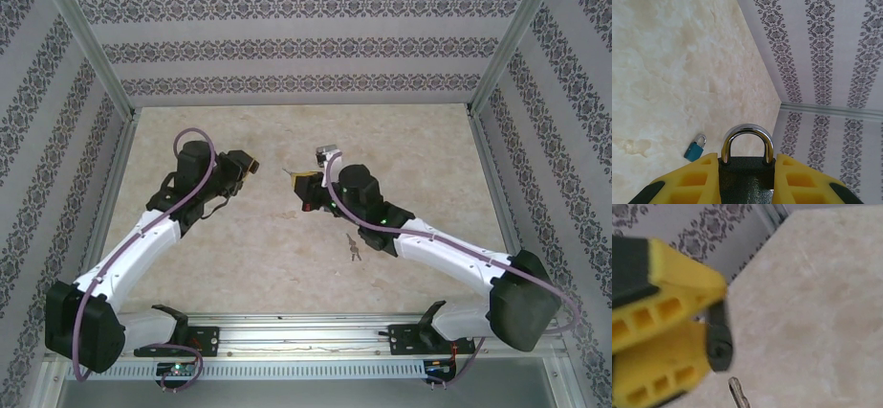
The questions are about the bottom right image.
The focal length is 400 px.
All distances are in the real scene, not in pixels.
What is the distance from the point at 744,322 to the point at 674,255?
1.436ft

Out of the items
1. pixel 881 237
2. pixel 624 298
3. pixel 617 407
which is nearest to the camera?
pixel 624 298

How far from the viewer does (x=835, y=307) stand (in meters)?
0.52

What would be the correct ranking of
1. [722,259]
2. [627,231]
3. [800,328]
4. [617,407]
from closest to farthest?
[617,407]
[800,328]
[627,231]
[722,259]

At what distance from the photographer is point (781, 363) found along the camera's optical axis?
0.50m

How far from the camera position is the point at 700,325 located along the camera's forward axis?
21.0cm

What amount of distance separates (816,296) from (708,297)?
395 millimetres

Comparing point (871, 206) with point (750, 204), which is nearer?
point (871, 206)

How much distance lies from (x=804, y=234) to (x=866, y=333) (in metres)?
0.30

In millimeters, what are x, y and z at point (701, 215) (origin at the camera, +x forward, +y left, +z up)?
(765, 84, 166)

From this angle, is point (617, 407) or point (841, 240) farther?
point (841, 240)

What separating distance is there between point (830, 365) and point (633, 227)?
41.9 centimetres

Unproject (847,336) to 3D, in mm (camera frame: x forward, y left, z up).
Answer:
(469, -121, -36)

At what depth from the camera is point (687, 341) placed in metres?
0.20

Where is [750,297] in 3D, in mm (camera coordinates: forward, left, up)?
(656, -7, 12)

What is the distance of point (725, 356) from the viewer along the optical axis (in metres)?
0.19

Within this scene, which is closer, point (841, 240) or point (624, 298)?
point (624, 298)

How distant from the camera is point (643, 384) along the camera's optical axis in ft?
0.61

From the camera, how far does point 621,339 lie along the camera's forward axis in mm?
167

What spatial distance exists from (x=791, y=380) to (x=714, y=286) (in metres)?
0.31

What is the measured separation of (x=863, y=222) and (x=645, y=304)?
53.1cm

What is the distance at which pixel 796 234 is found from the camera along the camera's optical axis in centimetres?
72.1

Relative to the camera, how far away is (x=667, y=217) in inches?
28.51
